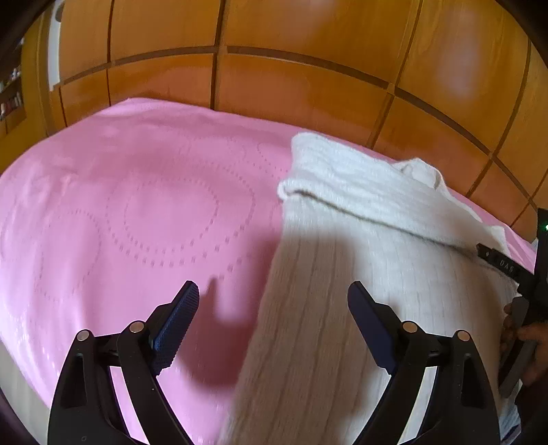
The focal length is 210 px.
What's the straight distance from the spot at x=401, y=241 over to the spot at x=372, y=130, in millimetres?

373 mm

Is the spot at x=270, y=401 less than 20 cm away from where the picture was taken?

yes

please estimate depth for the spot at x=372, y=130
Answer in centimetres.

45.1 cm

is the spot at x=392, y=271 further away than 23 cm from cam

no

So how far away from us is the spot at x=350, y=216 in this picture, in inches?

8.6 in

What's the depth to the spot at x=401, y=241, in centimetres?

20.8 cm

